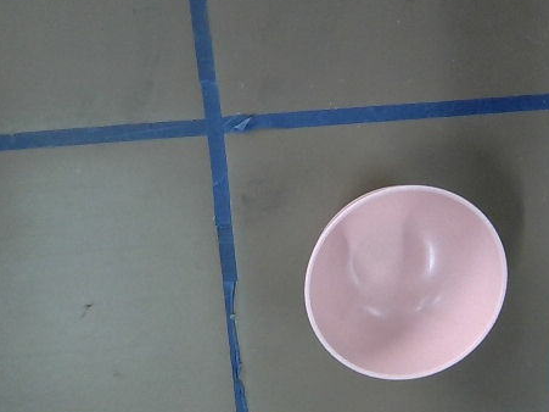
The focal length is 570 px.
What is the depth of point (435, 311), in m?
0.373
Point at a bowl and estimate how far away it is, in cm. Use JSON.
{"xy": [407, 274], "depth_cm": 37.7}
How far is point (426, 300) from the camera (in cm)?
37.8
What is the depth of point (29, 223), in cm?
34.7
